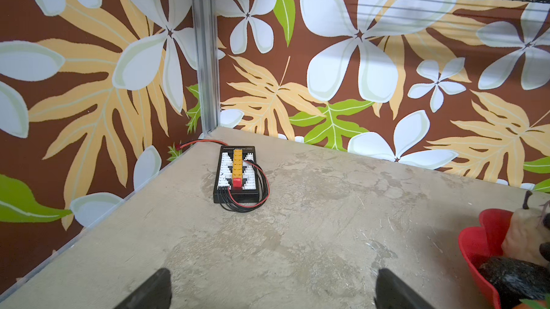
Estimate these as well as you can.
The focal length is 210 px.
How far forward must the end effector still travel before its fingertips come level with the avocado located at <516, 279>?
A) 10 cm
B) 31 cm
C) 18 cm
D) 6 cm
D

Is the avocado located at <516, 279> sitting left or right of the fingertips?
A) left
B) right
B

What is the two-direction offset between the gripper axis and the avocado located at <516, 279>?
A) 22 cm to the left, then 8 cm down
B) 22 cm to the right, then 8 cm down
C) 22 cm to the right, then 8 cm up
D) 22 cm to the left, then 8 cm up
B

